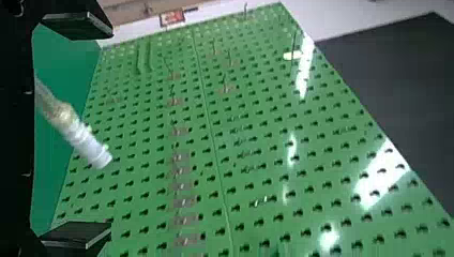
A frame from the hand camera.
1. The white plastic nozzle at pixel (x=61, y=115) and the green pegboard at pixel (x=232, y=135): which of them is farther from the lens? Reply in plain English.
The more distant is the green pegboard.
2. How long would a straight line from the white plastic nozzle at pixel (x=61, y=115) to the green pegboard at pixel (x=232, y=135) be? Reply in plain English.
Somewhere around 475 mm.
